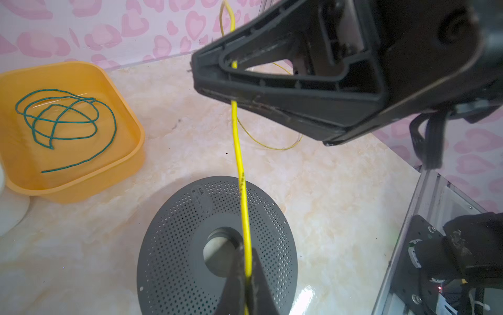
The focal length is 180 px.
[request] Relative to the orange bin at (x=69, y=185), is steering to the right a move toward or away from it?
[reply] away from
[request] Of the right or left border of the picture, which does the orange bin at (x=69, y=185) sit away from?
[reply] right
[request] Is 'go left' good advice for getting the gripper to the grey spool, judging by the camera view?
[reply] yes
